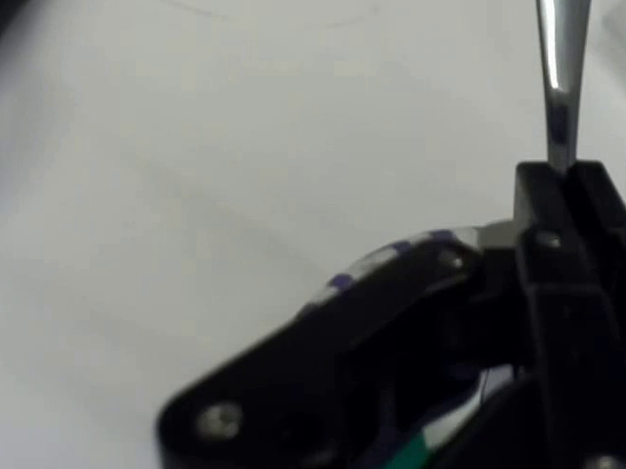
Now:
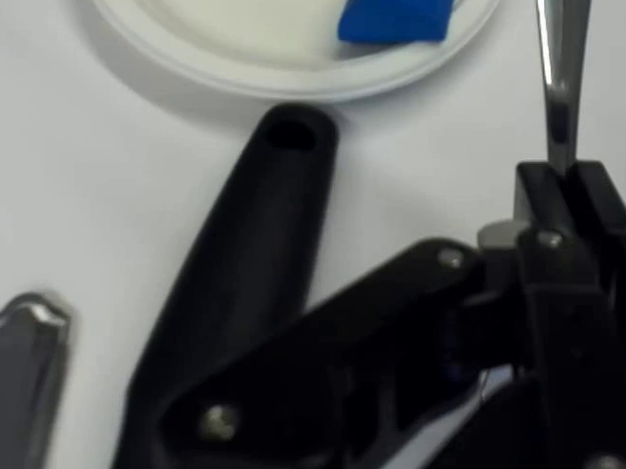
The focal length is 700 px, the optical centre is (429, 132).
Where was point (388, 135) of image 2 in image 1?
out of view
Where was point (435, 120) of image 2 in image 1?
out of view
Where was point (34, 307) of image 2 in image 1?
out of view
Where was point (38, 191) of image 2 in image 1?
out of view
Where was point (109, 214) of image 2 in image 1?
out of view
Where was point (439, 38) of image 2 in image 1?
out of view
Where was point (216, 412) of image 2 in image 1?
on the gripper
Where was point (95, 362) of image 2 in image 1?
out of view
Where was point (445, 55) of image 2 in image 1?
out of view
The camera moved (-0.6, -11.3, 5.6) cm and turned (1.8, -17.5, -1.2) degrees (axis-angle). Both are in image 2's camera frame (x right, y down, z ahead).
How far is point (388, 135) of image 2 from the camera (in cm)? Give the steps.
Same point in image 1: out of view, so can't triangulate
Estimated depth ≈ 23.1 cm
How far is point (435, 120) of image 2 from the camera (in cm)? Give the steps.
Same point in image 1: out of view, so can't triangulate
Estimated depth ≈ 23.6 cm
